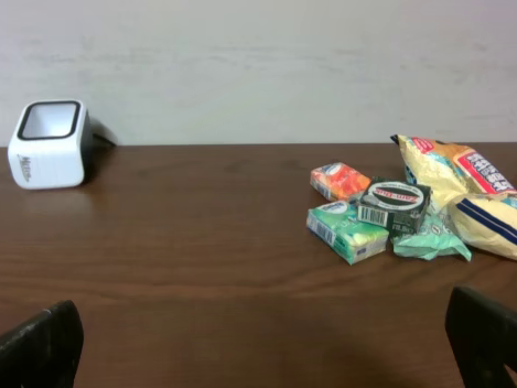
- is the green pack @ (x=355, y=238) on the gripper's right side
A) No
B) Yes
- B)
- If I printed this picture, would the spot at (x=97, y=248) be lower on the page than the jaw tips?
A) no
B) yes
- A)
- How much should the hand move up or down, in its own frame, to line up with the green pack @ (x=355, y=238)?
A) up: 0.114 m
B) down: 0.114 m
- B)
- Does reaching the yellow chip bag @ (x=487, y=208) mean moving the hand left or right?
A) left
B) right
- B)
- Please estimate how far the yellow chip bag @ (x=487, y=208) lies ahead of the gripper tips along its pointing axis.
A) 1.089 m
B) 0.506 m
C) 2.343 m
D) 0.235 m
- D)
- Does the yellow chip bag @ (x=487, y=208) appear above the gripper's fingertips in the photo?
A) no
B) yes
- B)
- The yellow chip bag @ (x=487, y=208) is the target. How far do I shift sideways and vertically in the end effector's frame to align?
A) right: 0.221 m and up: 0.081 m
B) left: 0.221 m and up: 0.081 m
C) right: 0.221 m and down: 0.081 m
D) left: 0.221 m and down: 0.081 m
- C)
